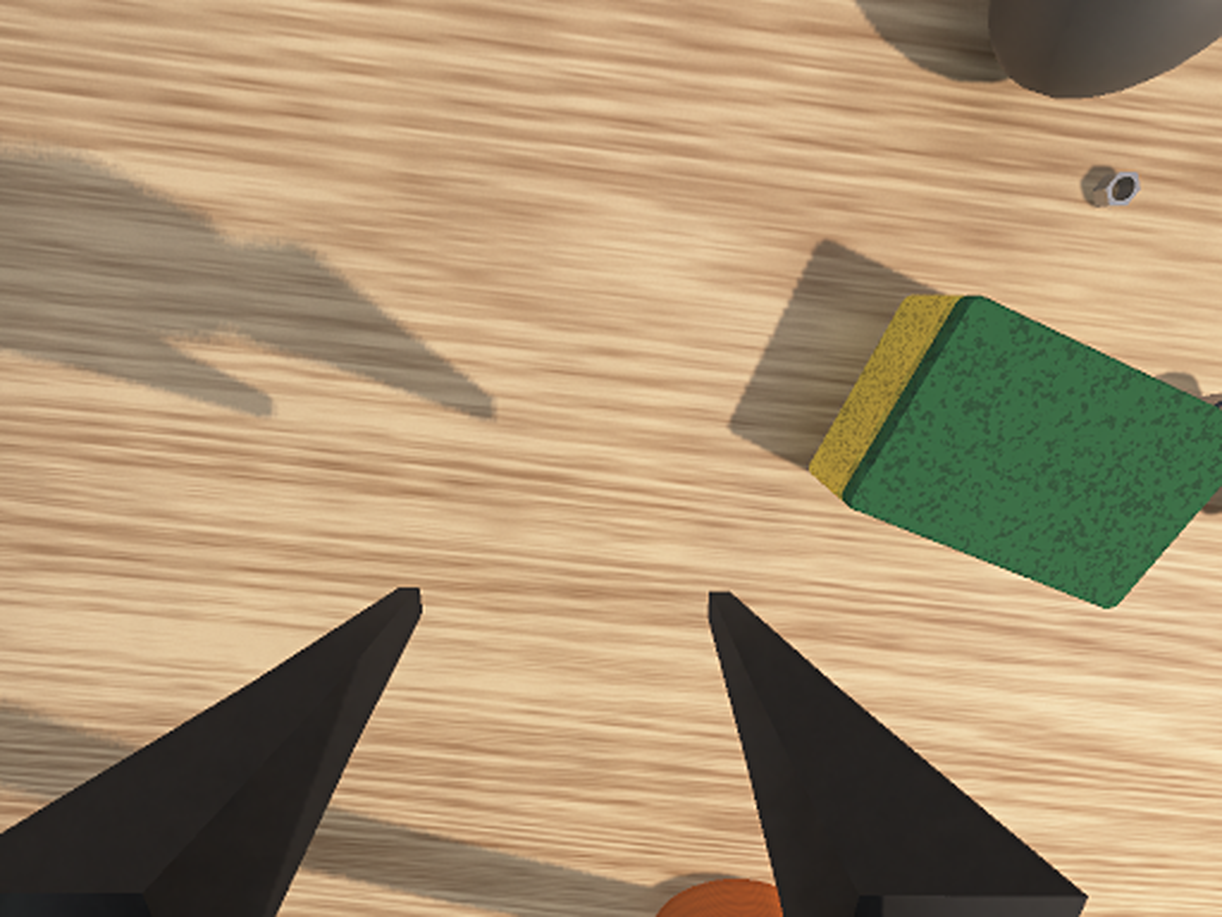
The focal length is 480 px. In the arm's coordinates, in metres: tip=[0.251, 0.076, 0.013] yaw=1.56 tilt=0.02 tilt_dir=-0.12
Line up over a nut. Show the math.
Nut: pixel (1125, 189)
Where the gripper would land: (580, 494)
Offset right in the image ≈ 0.177 m
Offset up in the image ≈ 0.111 m
Image right, in the arm's axes = (cos(yaw), sin(yaw)) = (cos(1.56), sin(1.56)) = (0.011, 1.000)
Image up, in the arm's axes = (-sin(yaw), cos(yaw)) = (-1.000, 0.011)
Move = offset right · image right + offset up · image up = 0.177 · (0.011, 1.000) + 0.111 · (-1.000, 0.011) = (-0.109, 0.178) m
Goal = tip + move = (0.251, 0.076) + (-0.109, 0.178) = (0.142, 0.254) m
Length of the move = √((-0.109)² + 0.178²) = 0.209 m
Lined up already (within 0.02 m)? 0.209 ≥ 0.02, so no
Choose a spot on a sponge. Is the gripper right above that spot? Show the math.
Sponge: pixel (1022, 447)
Where the gripper would land: (580, 494)
Offset right in the image ≈ 0.140 m
Offset up in the image ≈ 0.033 m
Image right, in the arm's axes = (cos(yaw), sin(yaw)) = (cos(1.56), sin(1.56)) = (0.011, 1.000)
Image up, in the arm's axes = (-sin(yaw), cos(yaw)) = (-1.000, 0.011)
Move = offset right · image right + offset up · image up = 0.140 · (0.011, 1.000) + 0.033 · (-1.000, 0.011) = (-0.031, 0.140) m
Goal = tip + move = (0.251, 0.076) + (-0.031, 0.140) = (0.220, 0.216) m
Length of the move = √((-0.031)² + 0.140²) = 0.143 m
Lined up (within 0.02 m)? 0.143 ≥ 0.02, so no
